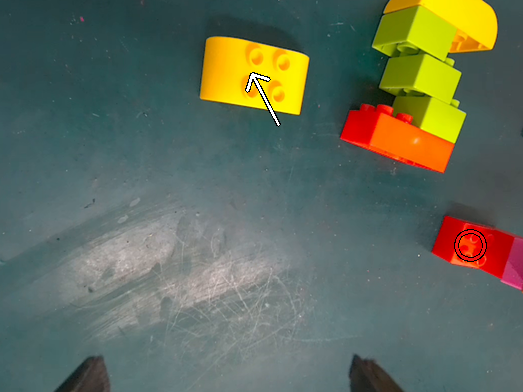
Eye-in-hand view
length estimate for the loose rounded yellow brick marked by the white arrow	0.059 meters
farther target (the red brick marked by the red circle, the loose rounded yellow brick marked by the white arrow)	the red brick
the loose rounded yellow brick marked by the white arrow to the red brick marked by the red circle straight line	0.219 meters
